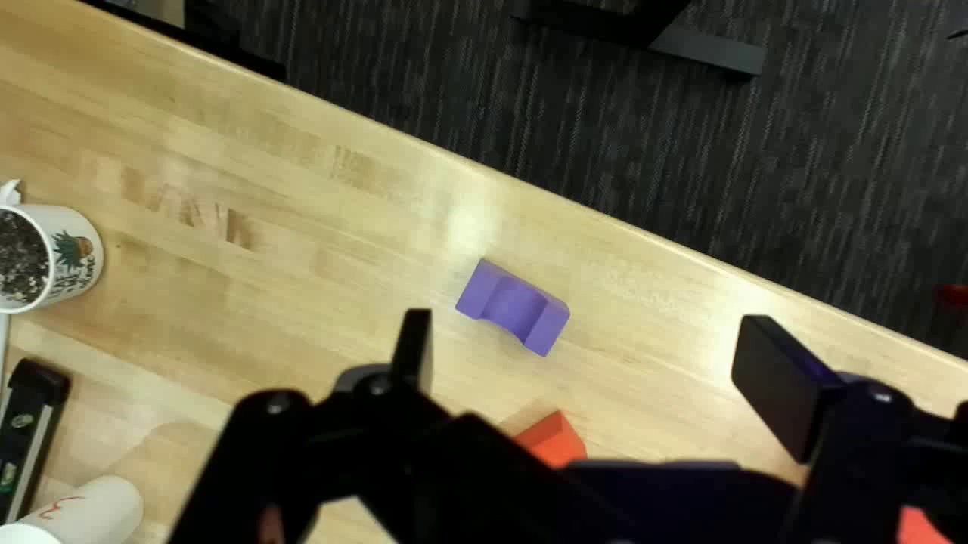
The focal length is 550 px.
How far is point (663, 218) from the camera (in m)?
1.349
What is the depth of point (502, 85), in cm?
131.1
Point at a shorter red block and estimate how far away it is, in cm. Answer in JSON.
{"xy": [553, 443], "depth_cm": 40.9}
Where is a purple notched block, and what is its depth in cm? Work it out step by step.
Pixel: (502, 299)
Edge pixels: (468, 283), (560, 333)
Size in the image = √((560 - 468)² + (333 - 283)²) = 105 px
Physical size ≈ 7.6 cm
Depth = focal length × physical size / size in the image = 550 × 7.6 / 105 = 39.8 cm
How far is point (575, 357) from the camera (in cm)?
43.7
